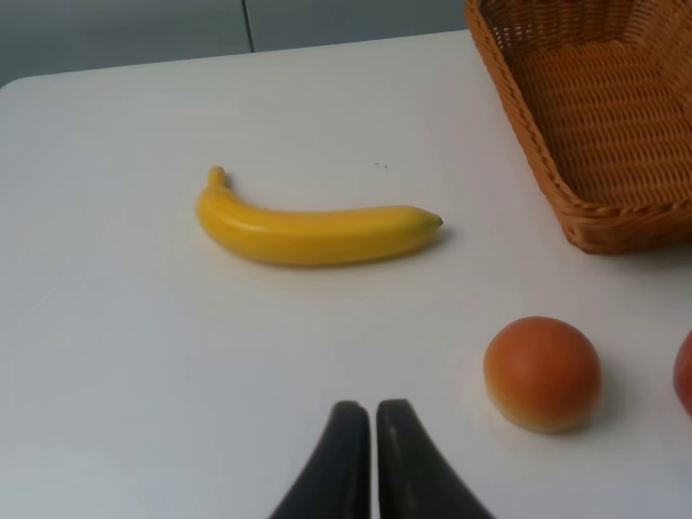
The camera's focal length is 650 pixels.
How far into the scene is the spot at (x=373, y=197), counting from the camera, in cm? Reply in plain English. The camera sees the spot at (x=373, y=197) at a depth of 51.6 cm.
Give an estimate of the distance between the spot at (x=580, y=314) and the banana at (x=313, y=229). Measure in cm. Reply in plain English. A straight line from the spot at (x=580, y=314) to the banana at (x=313, y=229) would be 19.1 cm long.
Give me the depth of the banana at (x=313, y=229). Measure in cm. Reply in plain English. The banana at (x=313, y=229) has a depth from the camera of 45.6 cm.
